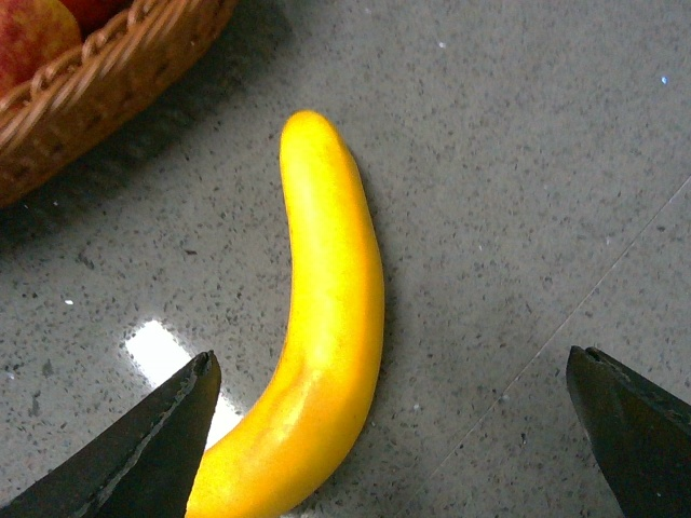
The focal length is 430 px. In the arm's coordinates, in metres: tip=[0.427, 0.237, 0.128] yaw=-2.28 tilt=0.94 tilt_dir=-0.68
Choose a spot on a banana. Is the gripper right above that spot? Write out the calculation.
Banana: pixel (329, 325)
Where the gripper would land: (371, 395)
Offset right in the picture ≈ -0.015 m
Offset up in the picture ≈ 0.024 m
Picture right, in the arm's axes = (cos(yaw), sin(yaw)) = (cos(-2.28), sin(-2.28)) = (-0.651, -0.759)
Picture up, in the arm's axes = (-sin(yaw), cos(yaw)) = (0.759, -0.651)
Move = offset right × picture right + offset up × picture up = -0.015 × (-0.651, -0.759) + 0.024 × (0.759, -0.651) = (0.028, -0.004) m
New position = tip + move = (0.427, 0.237) + (0.028, -0.004) = (0.455, 0.233) m
Length of the move = √(0.028² + (-0.004)²) = 0.028 m
Lined up (within 0.02 m)? 0.028 ≥ 0.02, so no
